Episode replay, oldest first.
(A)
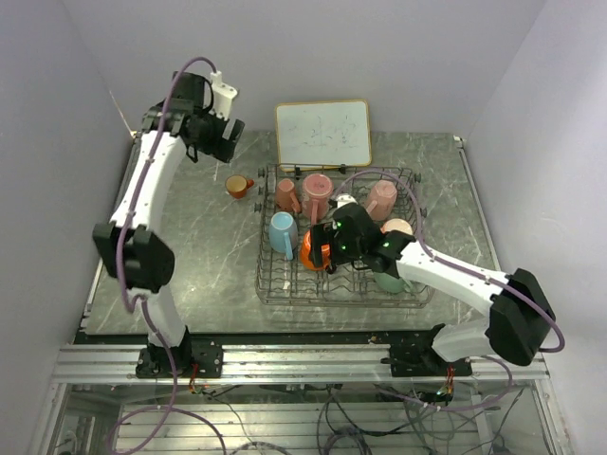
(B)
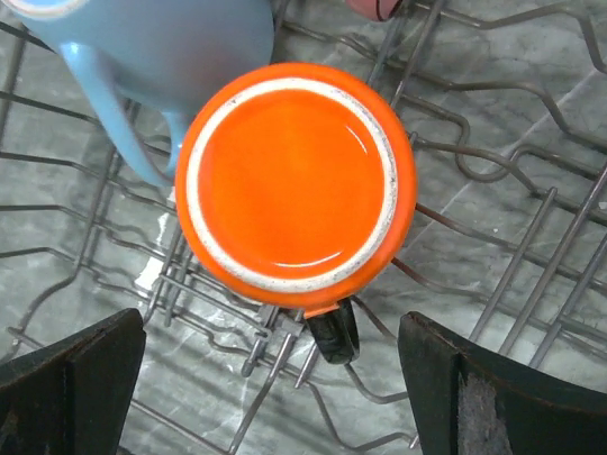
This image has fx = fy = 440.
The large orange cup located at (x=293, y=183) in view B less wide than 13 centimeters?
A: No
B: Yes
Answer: B
